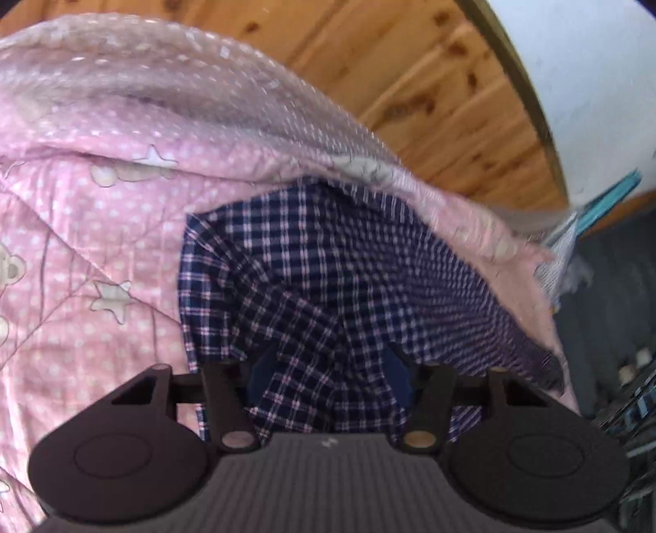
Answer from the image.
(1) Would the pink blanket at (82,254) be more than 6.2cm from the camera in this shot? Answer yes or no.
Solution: yes
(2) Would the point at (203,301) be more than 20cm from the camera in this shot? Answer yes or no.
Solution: no
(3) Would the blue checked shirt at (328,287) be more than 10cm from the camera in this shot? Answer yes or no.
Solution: yes
